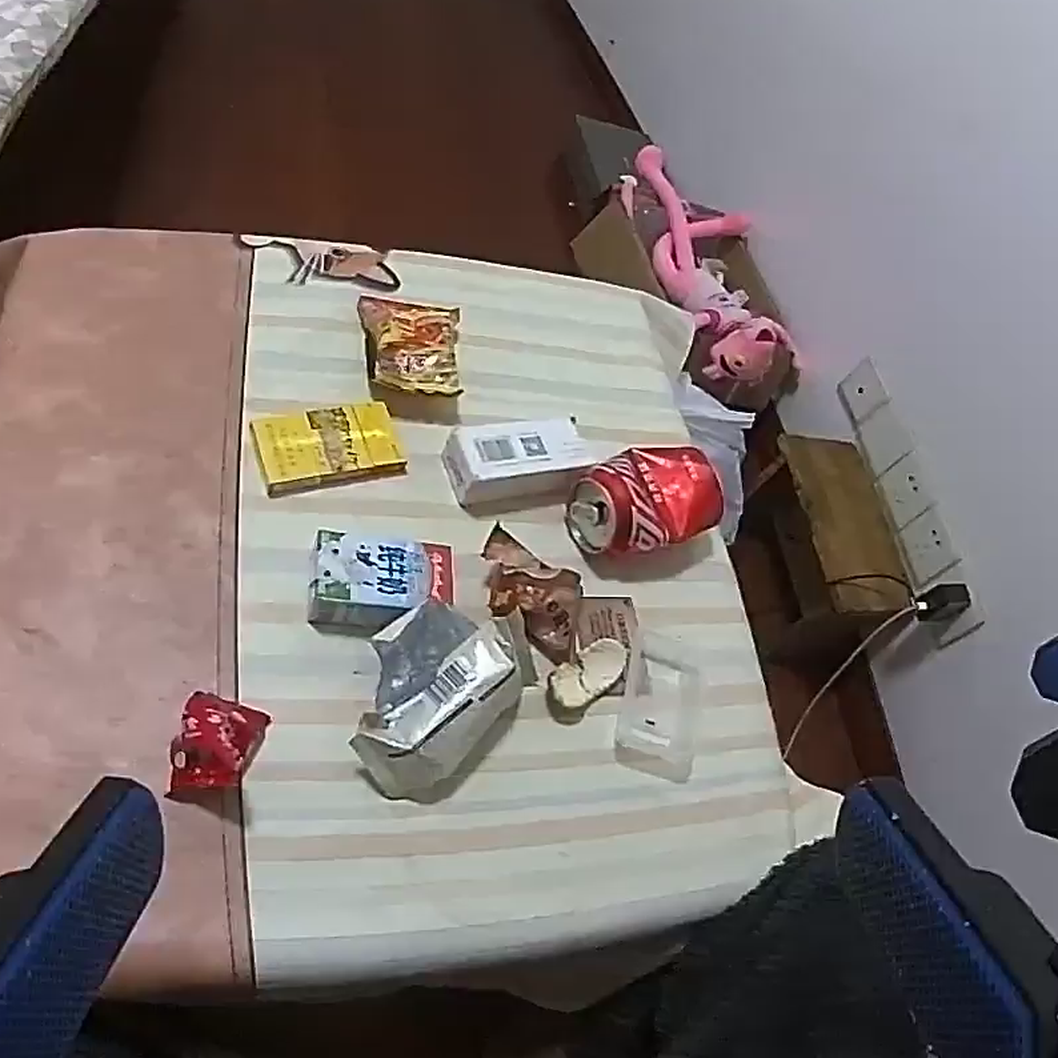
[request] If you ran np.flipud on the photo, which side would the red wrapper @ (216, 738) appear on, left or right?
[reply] left
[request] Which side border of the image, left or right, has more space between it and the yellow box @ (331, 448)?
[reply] right
